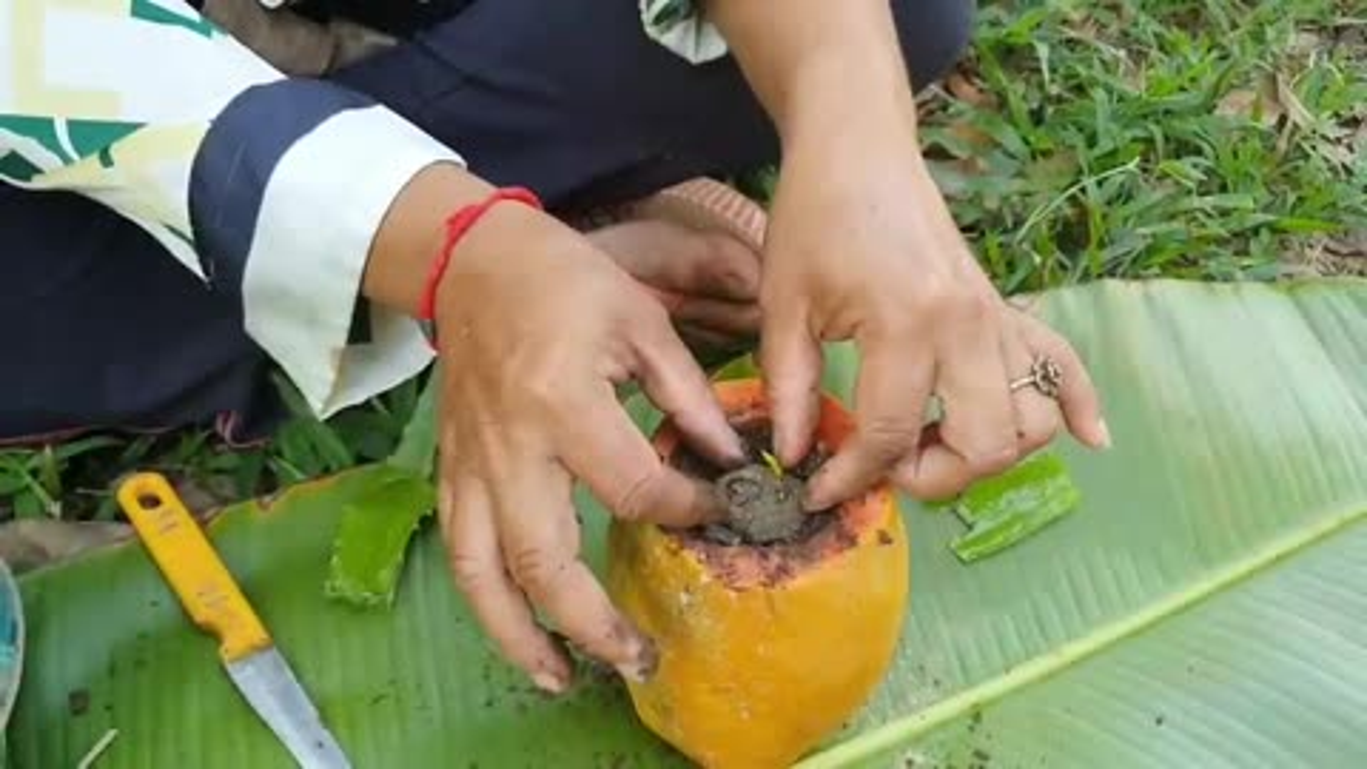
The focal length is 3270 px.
Does the yellow knife handle fit in 3.3 centimetres of space side to side?
Answer:
yes
What's the range from the camera to the sliced aloe vera piece at column 385, row 516? A rough figure will do.
Answer:
Roughly 129 centimetres.
The yellow knife handle at column 192, row 565 from the sliced aloe vera piece at column 385, row 516, distance? A rough figure will do.
Answer:
I get 8 centimetres.
Let me know the depth of the yellow knife handle. A rough figure will do.
Answer:
Estimated at 127 centimetres.
